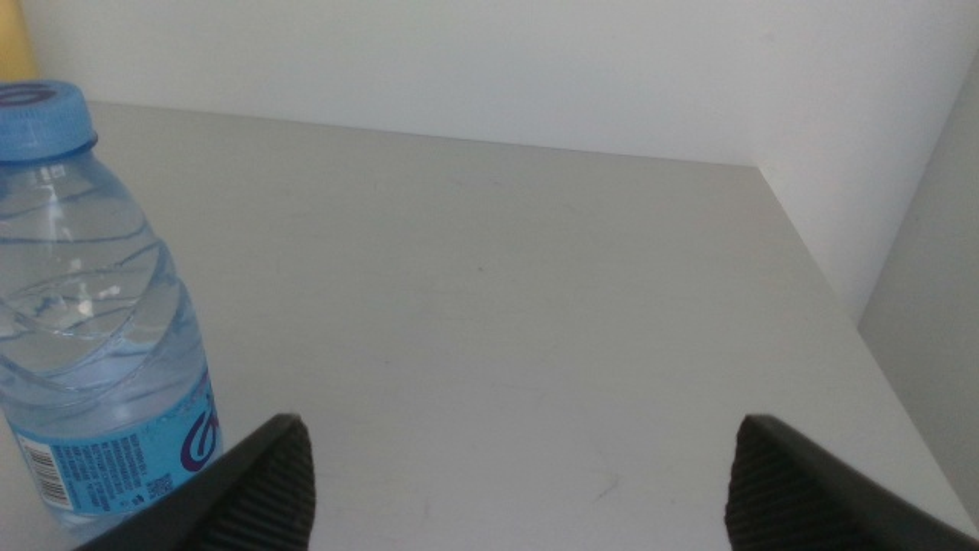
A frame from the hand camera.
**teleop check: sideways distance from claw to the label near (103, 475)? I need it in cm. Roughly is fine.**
left by 13 cm

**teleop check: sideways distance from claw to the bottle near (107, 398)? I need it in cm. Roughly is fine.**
left by 12 cm

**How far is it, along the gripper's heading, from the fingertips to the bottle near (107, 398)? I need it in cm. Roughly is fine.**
8 cm

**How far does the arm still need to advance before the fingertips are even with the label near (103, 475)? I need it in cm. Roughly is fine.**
9 cm

